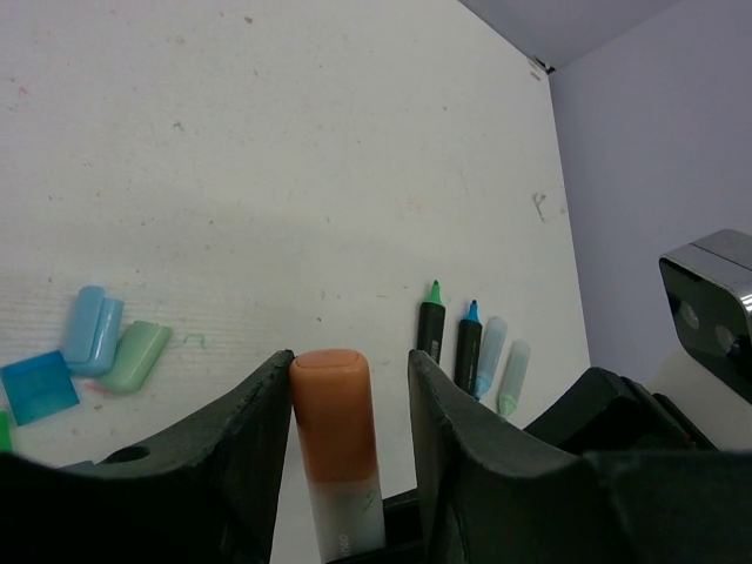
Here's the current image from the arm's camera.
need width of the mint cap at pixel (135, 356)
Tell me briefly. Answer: roughly 21 mm
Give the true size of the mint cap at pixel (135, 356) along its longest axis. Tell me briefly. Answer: It measures roughly 42 mm.
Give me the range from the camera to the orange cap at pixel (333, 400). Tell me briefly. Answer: I'd say 128 mm.
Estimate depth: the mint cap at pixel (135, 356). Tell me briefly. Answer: 248 mm, roughly.
